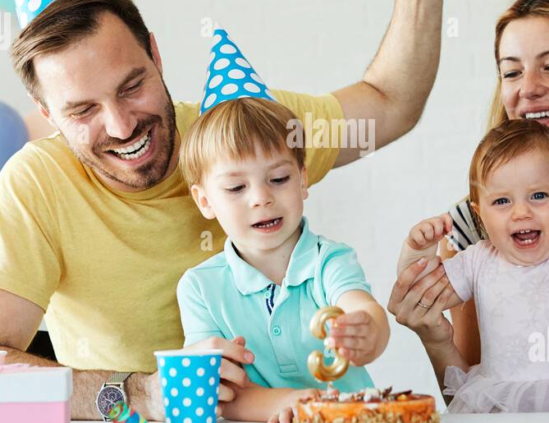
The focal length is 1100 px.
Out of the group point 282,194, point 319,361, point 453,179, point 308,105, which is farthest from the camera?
point 453,179

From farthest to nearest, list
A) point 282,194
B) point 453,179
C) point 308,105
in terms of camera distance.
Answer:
1. point 453,179
2. point 308,105
3. point 282,194

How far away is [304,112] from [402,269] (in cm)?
50

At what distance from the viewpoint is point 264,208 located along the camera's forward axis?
1.69m

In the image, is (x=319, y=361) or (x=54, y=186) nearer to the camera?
(x=319, y=361)

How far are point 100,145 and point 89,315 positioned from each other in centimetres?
30

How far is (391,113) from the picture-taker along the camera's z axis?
7.63ft

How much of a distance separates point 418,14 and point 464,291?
2.06 feet

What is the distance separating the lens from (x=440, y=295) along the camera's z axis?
1.84 m

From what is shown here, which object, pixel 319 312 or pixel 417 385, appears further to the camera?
pixel 417 385

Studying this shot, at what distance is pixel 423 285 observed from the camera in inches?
71.6

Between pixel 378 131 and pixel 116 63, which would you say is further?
pixel 378 131

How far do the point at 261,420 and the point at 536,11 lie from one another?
0.97 metres

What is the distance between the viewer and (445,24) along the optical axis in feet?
13.3

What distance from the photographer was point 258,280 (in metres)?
1.71

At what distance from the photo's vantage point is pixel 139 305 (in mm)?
1941

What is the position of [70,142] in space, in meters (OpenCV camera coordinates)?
(-0.36, -0.12, 1.96)

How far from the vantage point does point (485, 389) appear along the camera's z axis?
1.77 metres

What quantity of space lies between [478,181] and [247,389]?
608 millimetres

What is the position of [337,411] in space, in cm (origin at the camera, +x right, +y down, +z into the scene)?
(7, 22, 120)

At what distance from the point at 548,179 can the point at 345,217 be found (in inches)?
92.1

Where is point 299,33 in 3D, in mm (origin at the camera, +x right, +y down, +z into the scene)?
(97, -678, 4167)

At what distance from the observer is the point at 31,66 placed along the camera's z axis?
1.96 meters
